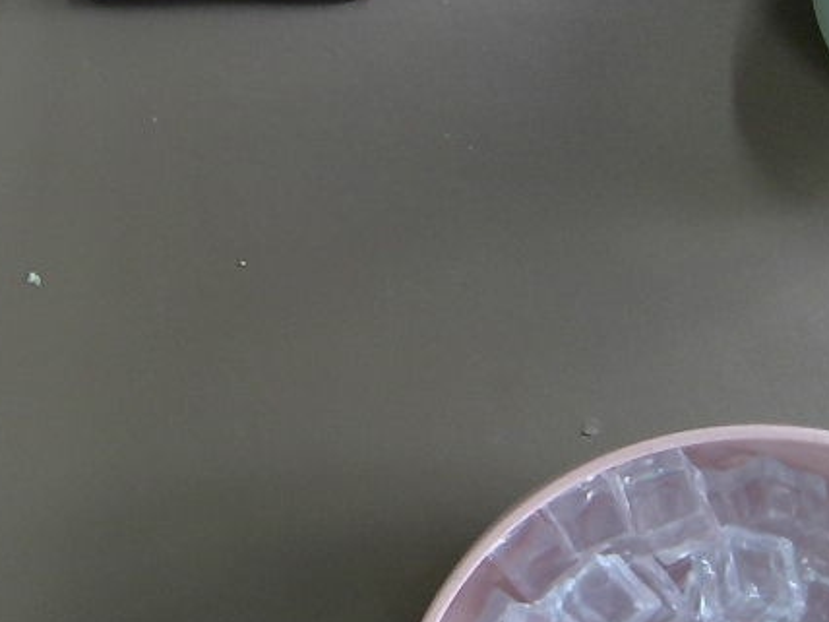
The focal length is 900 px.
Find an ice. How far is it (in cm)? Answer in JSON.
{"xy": [748, 584], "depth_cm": 26.6}
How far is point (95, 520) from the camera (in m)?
0.343
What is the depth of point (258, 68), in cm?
35.8
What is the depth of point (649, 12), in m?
0.343
